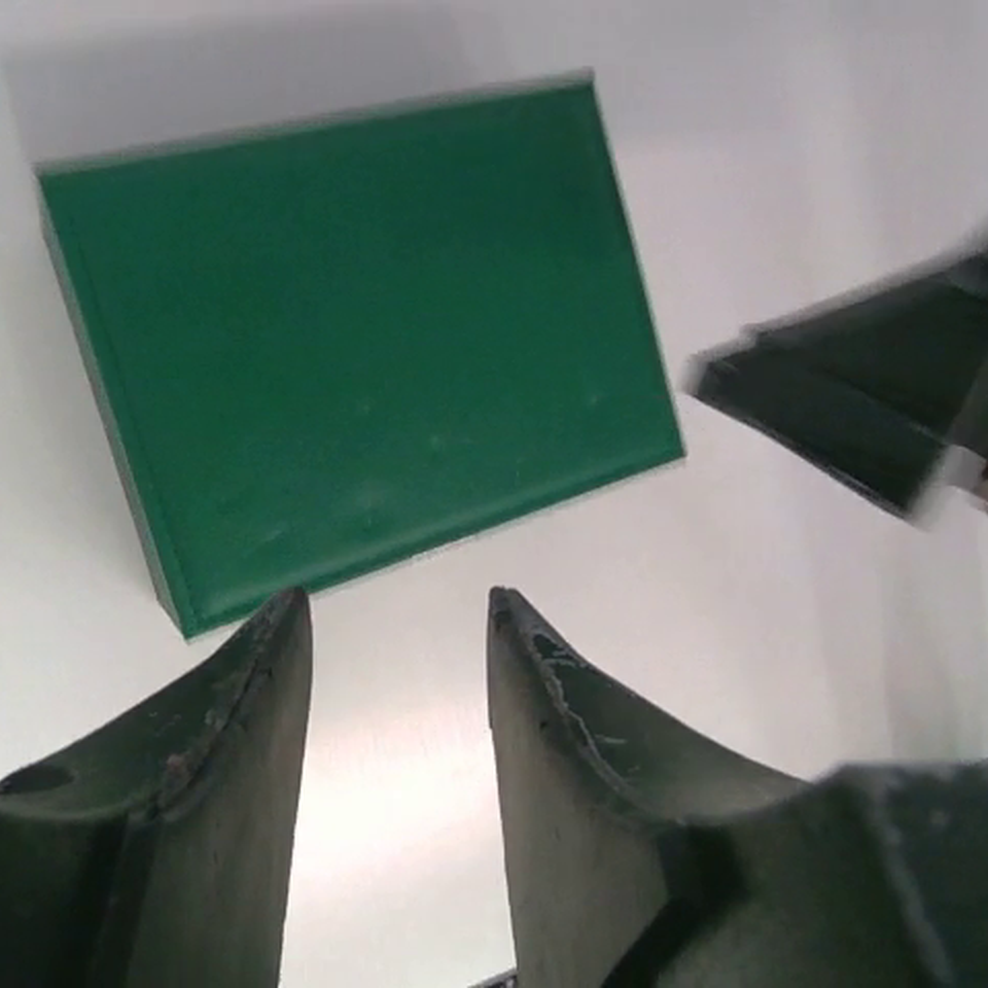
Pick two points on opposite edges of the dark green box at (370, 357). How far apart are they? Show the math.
Physical size ≈ 16.6 cm
Opposite edges: (311, 123), (420, 550)
Size in the image = √((420 − 311)² + (550 − 123)²) = 441 px
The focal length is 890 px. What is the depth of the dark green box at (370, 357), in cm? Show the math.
Depth = focal length × physical size ÷ size in the image = 890 × 16.6 ÷ 441 = 33.5 cm
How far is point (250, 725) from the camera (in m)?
0.09
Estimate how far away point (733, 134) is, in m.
0.51
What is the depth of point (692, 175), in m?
0.50
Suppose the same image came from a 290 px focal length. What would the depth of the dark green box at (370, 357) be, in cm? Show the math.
Depth = focal length × physical size ÷ size in the image = 290 × 16.6 ÷ 441 = 10.9 cm
